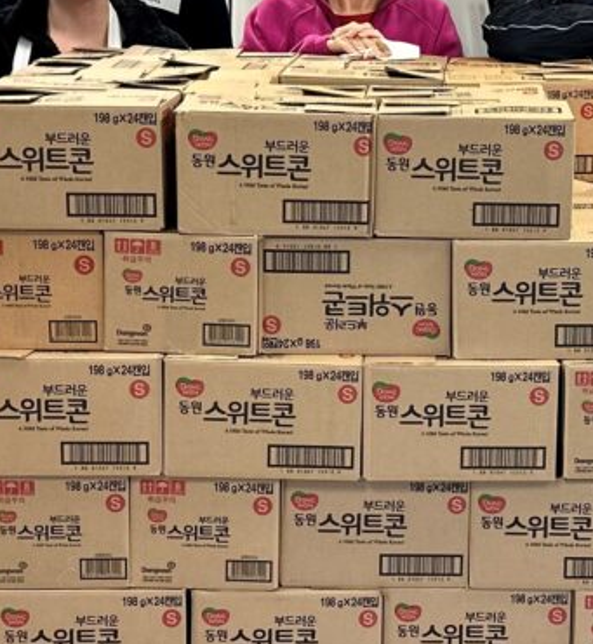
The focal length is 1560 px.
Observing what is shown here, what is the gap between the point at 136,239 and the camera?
1.98m

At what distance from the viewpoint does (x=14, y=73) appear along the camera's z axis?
7.40 ft

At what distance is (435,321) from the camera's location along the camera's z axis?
197 cm

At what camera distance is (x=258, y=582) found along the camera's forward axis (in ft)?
6.63

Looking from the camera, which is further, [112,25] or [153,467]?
[112,25]

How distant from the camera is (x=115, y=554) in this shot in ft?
6.65

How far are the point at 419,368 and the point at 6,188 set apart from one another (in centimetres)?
56

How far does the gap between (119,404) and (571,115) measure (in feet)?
2.22

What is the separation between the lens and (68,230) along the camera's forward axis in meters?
1.99

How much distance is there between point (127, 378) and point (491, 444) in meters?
0.46

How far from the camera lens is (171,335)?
198cm

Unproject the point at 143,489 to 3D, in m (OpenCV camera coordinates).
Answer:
(-0.19, 0.21, 2.01)

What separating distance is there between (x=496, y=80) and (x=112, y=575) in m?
0.89

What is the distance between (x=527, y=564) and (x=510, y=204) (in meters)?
0.46

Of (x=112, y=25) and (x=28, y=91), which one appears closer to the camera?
(x=28, y=91)

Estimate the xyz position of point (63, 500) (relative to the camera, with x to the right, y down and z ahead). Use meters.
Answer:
(-0.30, 0.23, 2.02)

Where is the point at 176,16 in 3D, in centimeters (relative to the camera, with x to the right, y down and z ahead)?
(-26, -67, 348)

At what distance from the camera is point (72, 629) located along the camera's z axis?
80.4 inches

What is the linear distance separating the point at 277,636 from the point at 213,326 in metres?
0.41

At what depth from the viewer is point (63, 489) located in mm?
2016
